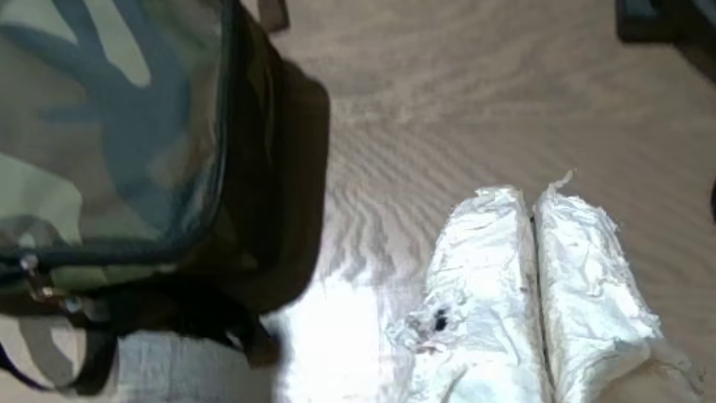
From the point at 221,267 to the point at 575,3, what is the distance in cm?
37.1

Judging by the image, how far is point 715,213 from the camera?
0.658 metres

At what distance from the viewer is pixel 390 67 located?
0.732m

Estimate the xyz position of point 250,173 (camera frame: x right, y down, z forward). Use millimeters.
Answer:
(-72, -18, 602)

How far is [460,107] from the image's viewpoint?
0.715 metres

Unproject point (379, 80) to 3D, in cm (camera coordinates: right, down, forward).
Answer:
(2.1, -10.1, 73.0)

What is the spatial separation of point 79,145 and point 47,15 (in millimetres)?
87

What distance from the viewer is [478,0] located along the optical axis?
28.96 inches

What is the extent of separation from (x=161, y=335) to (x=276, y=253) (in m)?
0.117

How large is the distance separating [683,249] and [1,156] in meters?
0.498

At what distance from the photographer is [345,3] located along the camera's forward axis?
75.1cm

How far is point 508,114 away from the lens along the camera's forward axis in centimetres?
70.8

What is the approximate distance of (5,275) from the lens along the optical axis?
0.561m

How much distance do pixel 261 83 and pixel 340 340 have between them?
21.1cm

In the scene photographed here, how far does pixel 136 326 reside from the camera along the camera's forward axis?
70.2 cm

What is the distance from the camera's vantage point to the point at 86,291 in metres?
0.578

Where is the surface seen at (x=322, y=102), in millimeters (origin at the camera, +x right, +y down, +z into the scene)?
(-28, -82, 732)
